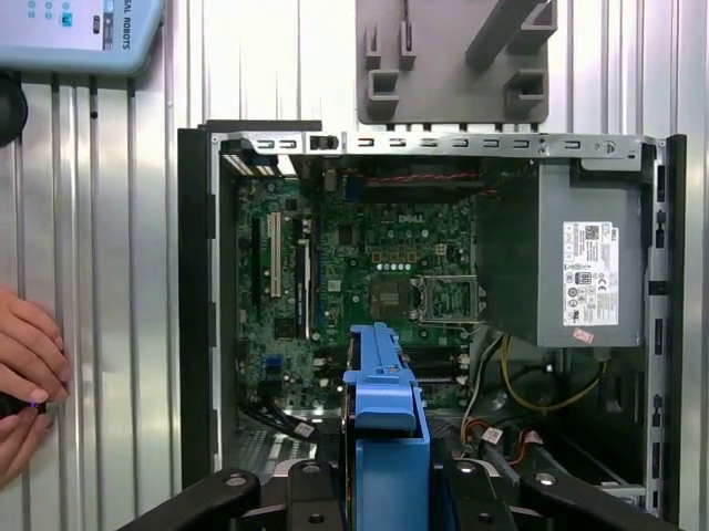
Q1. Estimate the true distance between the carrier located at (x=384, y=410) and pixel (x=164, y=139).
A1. 44.3 cm.

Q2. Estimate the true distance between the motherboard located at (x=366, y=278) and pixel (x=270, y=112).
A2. 20.7 cm.

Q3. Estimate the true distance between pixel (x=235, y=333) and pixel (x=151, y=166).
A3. 21.0 cm.

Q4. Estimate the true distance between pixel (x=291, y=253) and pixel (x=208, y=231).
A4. 15.4 cm.

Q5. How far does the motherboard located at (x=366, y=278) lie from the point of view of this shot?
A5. 46.1 cm.

